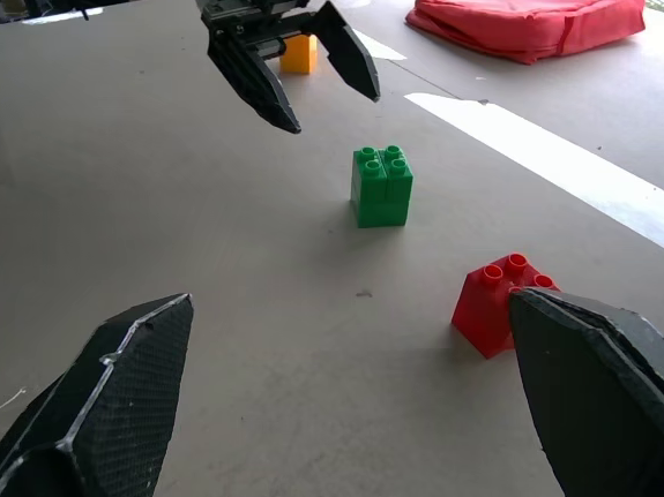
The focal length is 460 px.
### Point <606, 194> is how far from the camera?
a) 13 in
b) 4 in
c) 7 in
a

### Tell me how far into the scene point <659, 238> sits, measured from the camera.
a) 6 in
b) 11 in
b

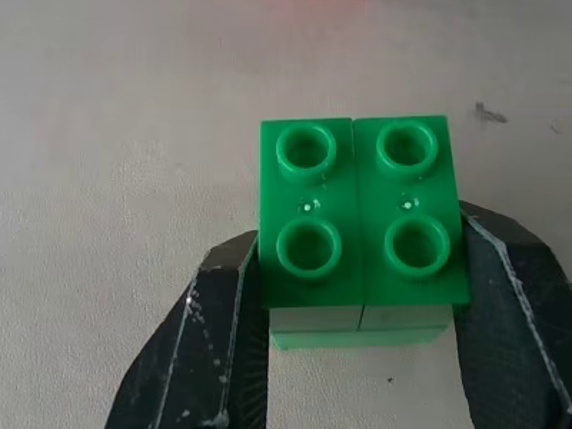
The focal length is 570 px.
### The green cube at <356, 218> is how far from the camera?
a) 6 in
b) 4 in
b

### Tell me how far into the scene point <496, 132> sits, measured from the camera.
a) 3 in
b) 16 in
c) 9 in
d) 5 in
d

